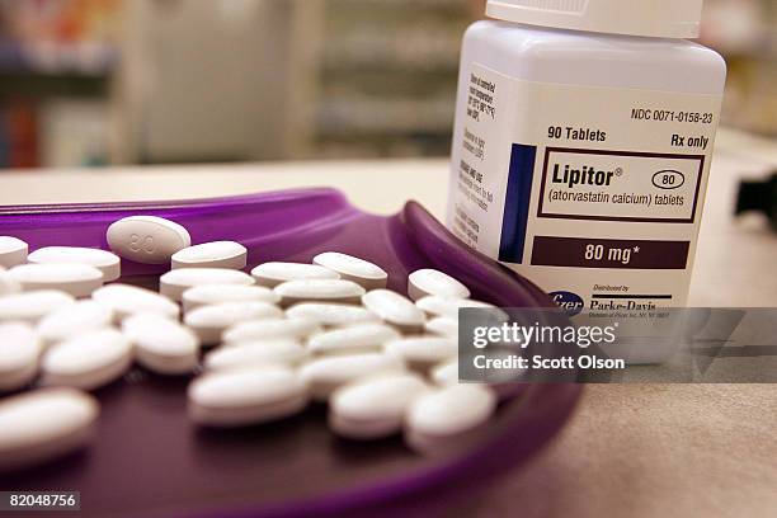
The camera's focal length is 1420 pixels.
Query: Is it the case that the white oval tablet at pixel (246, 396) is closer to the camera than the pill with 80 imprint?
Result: Yes
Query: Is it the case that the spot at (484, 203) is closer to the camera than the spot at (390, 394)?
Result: No
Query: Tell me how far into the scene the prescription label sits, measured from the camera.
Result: ~28.5 centimetres
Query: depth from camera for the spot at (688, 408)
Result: ~28.6 centimetres
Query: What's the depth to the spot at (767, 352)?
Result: ~31.3 centimetres
